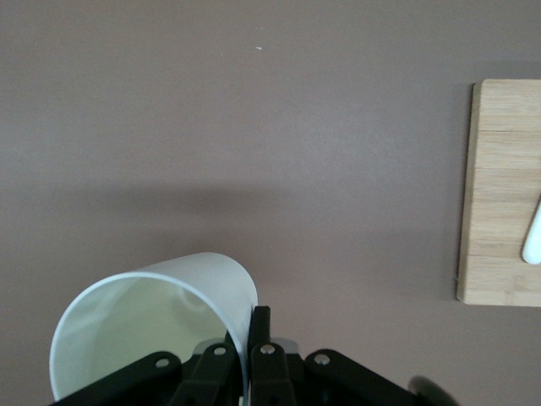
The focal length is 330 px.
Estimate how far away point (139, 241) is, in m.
0.363
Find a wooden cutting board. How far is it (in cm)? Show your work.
Location: (502, 194)
Edge pixels: (499, 79), (499, 304)
Size in the image = 304 - 79 = 225 px
Physical size: about 23.6 cm
Distance = focal length * physical size / size in the image = 330 * 23.6 / 225 = 34.6 cm
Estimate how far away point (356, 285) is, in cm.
36.4
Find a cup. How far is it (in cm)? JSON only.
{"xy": [173, 304], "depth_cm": 19.9}
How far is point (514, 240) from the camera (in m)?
0.342
